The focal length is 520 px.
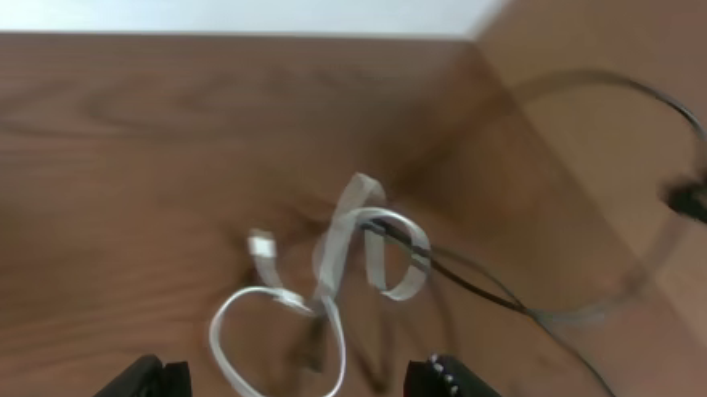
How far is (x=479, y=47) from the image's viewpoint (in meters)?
1.079

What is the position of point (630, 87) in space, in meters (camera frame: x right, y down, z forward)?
(0.452, -0.183, 0.907)

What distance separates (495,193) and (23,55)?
0.647 m

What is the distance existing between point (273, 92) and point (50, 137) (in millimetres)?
283

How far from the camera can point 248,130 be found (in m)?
0.591

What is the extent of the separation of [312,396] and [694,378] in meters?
0.676

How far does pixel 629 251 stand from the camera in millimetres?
954

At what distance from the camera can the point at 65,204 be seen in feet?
1.380

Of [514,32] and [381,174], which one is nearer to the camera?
[381,174]

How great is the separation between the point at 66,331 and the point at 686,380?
0.861 m

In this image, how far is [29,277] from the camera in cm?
37.4

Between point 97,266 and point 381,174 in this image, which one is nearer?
point 97,266

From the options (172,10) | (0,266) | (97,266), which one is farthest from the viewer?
(172,10)

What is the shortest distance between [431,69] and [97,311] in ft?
2.293

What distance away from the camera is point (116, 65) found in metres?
0.534

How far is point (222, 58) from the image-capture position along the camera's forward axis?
635 millimetres

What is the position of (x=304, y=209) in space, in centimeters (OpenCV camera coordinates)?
(-5.6, 1.2, 57.4)

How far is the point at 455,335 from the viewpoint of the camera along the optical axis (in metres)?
0.601

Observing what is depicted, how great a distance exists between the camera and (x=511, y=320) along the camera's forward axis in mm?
671

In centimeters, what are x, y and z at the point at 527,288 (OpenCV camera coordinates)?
(23.1, 12.1, 72.7)

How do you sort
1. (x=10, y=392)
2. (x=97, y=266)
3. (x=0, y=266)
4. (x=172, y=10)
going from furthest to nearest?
(x=172, y=10)
(x=97, y=266)
(x=0, y=266)
(x=10, y=392)

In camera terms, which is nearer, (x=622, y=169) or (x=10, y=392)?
(x=10, y=392)

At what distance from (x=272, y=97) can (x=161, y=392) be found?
0.585 metres
